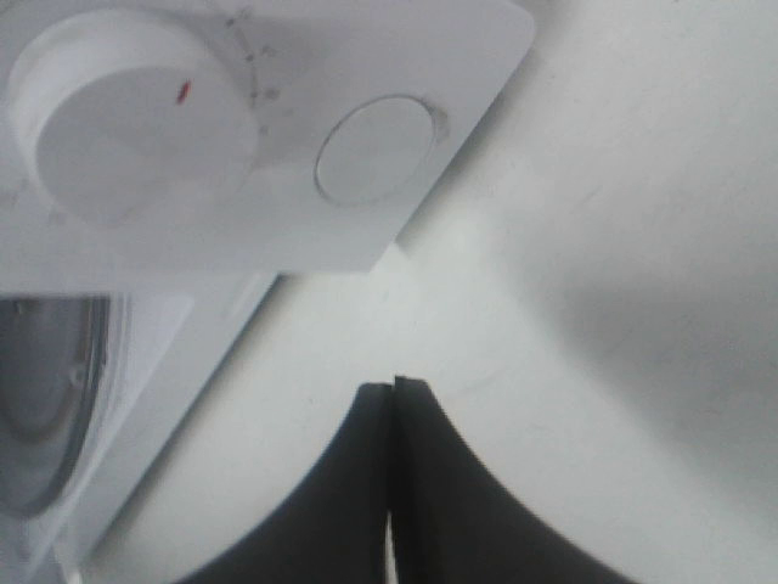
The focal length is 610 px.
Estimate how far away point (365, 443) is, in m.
0.091
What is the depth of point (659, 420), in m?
0.151
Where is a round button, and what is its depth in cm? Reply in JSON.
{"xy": [373, 151], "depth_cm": 15.4}
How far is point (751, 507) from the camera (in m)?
0.137
